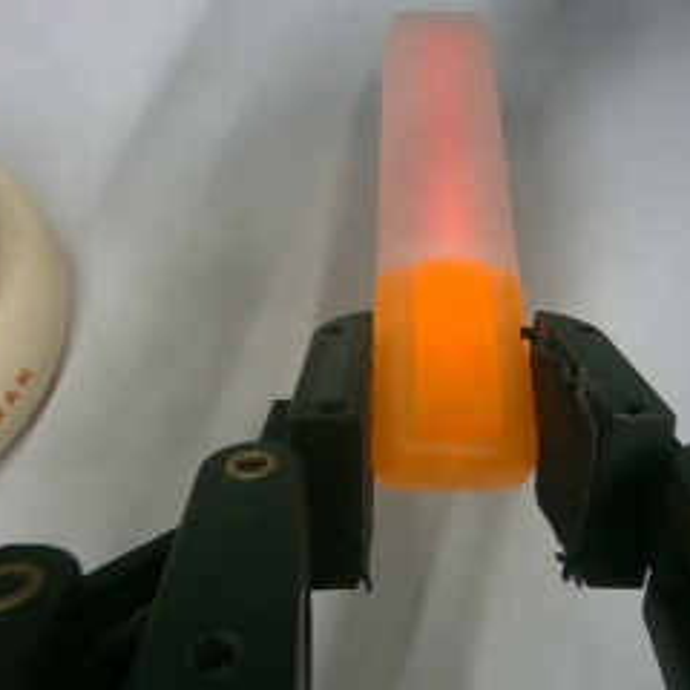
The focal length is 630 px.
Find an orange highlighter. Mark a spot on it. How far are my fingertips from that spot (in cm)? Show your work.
Where the fingertips would meet: at (446, 387), depth ≈ 11.4 cm
Orange highlighter: at (455, 438), depth ≈ 8.1 cm
Forward = object depth - fingertip depth = 8.1 - 11.4 = -3.3 cm
Right of the fingertips ≈ -0.2 cm
Down from the fingertips ≈ 0.4 cm
Total distance = √(forward² + right² + down²) = √((-3.3)² + (-0.2)² + 0.4²) = 3.3 cm
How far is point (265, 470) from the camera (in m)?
0.068
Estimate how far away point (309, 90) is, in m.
0.191
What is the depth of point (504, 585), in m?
0.141
